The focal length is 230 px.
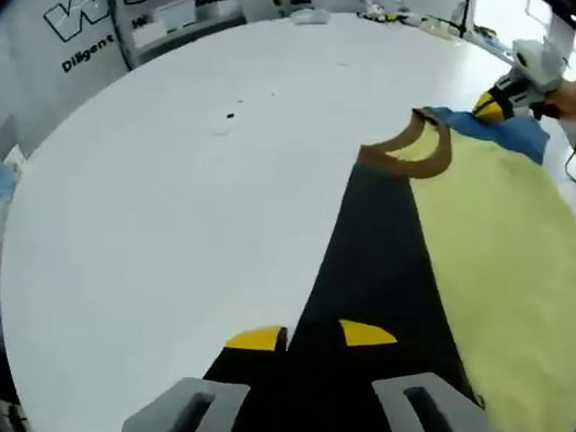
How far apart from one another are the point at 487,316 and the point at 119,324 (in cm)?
26.4

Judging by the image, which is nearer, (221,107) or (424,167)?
(424,167)

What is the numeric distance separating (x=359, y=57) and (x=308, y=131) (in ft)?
0.962

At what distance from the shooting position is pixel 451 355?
9.4cm

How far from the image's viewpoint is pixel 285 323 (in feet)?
0.408

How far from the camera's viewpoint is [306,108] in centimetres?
24.4

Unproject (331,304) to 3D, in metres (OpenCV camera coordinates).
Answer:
(0.024, 0.050, 0.123)

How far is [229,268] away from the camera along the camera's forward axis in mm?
145

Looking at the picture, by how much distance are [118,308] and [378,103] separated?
34.1 cm

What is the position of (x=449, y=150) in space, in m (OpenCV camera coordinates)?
(0.168, -0.070, 0.194)

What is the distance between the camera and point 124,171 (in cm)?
21.1

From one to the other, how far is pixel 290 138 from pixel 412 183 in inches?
4.66

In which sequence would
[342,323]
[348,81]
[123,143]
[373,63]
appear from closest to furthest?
[342,323]
[123,143]
[348,81]
[373,63]

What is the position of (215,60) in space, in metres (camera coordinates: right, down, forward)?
(-0.156, -0.323, 0.388)

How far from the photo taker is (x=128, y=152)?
0.230m

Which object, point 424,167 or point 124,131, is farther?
point 124,131

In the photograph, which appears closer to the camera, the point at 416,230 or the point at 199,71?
the point at 416,230

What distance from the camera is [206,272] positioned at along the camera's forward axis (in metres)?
0.144

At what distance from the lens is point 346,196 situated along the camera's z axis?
0.169 meters

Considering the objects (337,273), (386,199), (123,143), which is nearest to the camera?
(337,273)

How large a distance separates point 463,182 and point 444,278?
0.348 ft

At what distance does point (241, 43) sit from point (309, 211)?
0.546m

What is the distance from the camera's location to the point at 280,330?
3.86 inches
